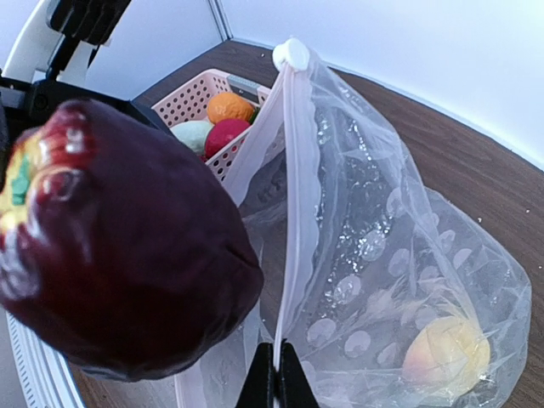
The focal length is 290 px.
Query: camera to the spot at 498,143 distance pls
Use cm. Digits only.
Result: 36.1
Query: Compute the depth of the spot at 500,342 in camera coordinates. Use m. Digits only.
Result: 0.224
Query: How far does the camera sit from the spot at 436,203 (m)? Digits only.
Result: 0.327
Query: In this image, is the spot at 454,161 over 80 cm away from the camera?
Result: nope
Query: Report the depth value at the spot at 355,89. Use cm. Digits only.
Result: 49.3
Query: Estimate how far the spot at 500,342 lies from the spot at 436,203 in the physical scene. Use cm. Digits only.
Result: 19.0
